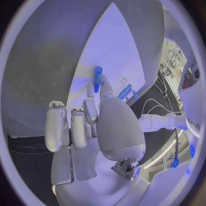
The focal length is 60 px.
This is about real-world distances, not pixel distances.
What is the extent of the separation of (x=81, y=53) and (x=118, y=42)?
0.07 metres

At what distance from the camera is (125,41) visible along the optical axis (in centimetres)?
8.1

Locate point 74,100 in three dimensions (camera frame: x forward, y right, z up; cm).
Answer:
(14.4, -6.9, 0.4)

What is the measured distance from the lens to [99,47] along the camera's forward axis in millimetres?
77

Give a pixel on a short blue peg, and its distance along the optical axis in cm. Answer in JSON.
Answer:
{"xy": [97, 76], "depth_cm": 10.2}

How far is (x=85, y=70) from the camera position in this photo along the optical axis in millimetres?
97

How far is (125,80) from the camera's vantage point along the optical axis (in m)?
0.16

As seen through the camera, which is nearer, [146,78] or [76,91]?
[76,91]

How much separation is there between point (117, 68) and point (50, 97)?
0.16 meters

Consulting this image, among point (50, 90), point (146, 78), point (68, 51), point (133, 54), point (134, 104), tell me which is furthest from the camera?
point (134, 104)

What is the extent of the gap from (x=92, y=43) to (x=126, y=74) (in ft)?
0.41

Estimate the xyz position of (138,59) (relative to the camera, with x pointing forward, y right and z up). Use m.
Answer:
(0.126, 0.106, 0.099)

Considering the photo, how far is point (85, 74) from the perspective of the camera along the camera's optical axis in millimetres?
104

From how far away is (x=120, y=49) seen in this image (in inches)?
3.56

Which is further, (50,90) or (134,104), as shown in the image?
(134,104)

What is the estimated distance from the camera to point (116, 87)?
0.17 m

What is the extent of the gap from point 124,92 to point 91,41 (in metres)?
0.16

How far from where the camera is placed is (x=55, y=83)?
0.275ft
